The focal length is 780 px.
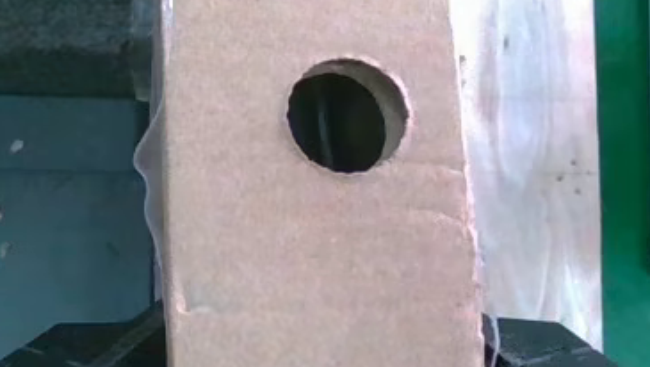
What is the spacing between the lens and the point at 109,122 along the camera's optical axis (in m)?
0.396

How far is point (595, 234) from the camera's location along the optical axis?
1078 millimetres

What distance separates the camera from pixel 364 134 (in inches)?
5.11

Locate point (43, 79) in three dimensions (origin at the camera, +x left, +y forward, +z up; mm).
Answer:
(134, 366, 49)

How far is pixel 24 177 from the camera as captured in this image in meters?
0.390

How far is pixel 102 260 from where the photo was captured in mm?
395

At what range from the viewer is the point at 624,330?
119.9 cm

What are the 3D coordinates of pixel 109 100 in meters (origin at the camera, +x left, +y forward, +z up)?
(0.111, 0.396, 0.042)

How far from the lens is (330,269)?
0.123 metres

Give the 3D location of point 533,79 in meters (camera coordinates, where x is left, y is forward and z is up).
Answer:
(-0.275, 1.080, 0.136)

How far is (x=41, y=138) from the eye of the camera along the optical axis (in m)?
0.386

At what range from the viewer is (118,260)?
0.397m
